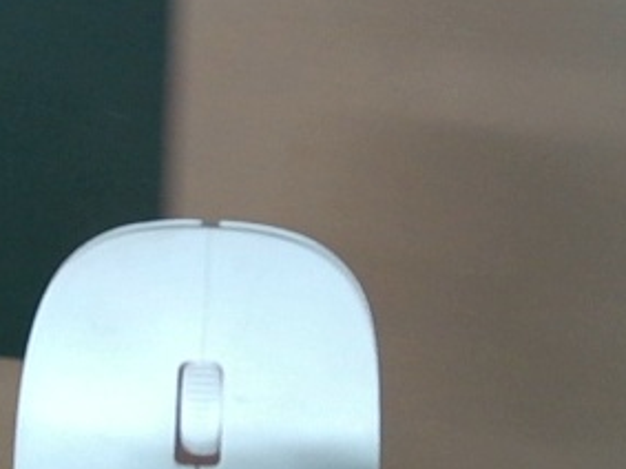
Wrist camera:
What's the depth of the spot at pixel (209,445) in this frame, in inches? Just the number.
5.2
Guess how far the spot at pixel (481,91) is from the lens. Report lengths in inches. Just the number.
11.7
In terms of distance to the camera, which is greater: the spot at pixel (71,279) or the spot at pixel (589,361)?
spot at pixel (589,361)
What depth does the camera see the spot at pixel (410,268) at, in inches? Just the number.
12.6
